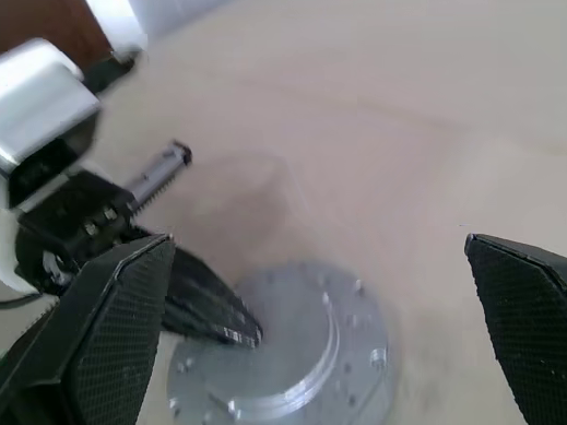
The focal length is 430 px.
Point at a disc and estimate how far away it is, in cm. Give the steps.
Pixel: (288, 385)
Opposite edges: (169, 365), (391, 365)
Size in pixels = 391 - 169 = 222 px
Actual size ≈ 9.1 cm
Depth = focal length · actual size / size in pixels = 430 · 9.1 / 222 = 17.6 cm
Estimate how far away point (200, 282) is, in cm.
16.3
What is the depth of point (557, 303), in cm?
6.9
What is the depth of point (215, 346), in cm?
17.6
